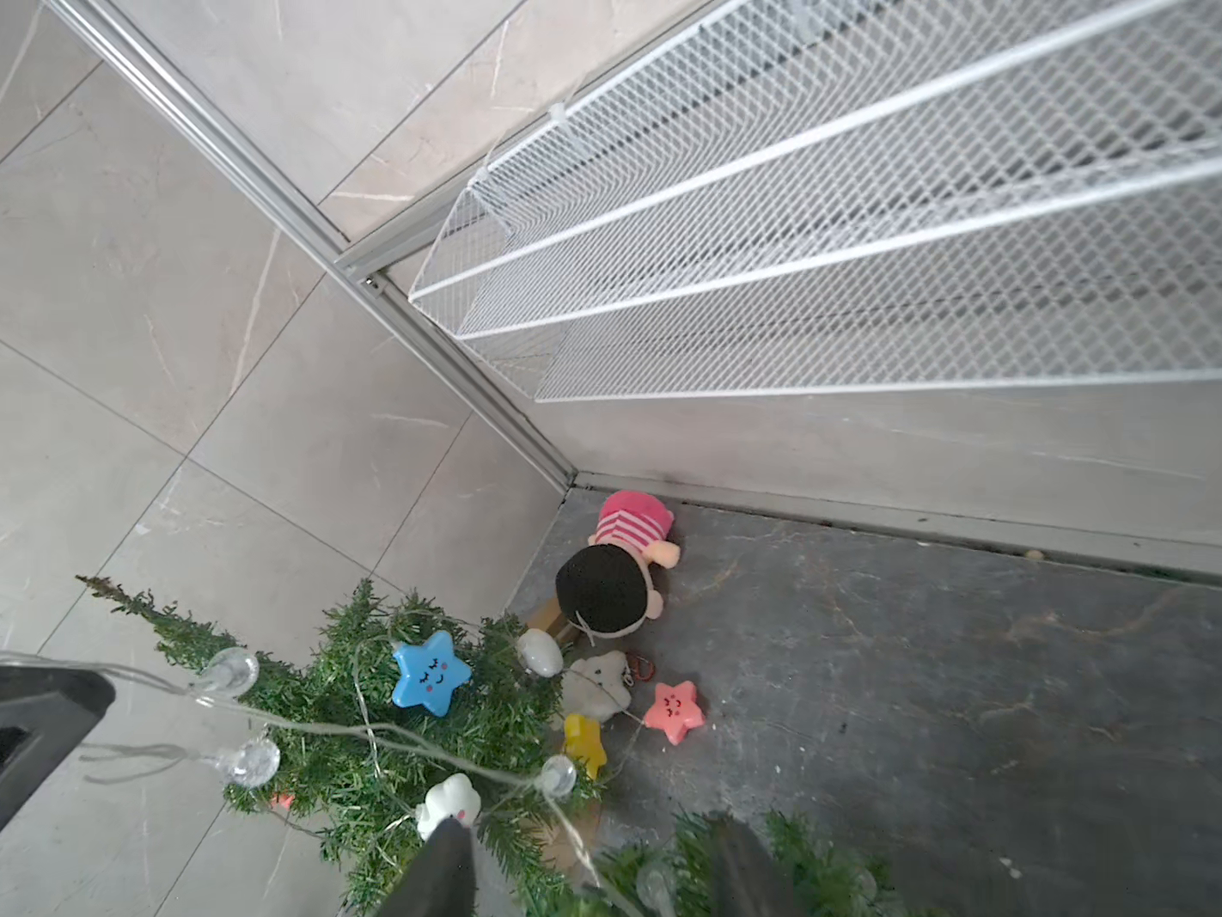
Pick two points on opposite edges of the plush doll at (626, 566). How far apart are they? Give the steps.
True span ≈ 17.0 cm
Opposite edges: (584, 630), (666, 508)
Apparent span = sqrt((666 - 584)^2 + (630 - 508)^2) = 147 px
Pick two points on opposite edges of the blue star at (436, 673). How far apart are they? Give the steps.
True span ≈ 5.1 cm
Opposite edges: (399, 671), (470, 675)
Apparent span = sqrt((470 - 399)^2 + (675 - 671)^2) = 71 px
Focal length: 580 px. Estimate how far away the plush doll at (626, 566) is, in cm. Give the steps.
Distance = focal length * true span / apparent span = 580 * 17.0 / 147 = 67.1 cm
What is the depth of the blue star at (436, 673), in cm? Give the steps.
Distance = focal length * true span / apparent span = 580 * 5.1 / 71 = 41.7 cm
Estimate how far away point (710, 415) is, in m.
0.59
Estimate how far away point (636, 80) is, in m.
0.30
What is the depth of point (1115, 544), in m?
0.42
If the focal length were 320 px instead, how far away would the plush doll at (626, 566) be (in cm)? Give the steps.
Distance = focal length * true span / apparent span = 320 * 17.0 / 147 = 37.0 cm
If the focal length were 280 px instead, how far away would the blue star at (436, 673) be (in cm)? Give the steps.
Distance = focal length * true span / apparent span = 280 * 5.1 / 71 = 20.1 cm
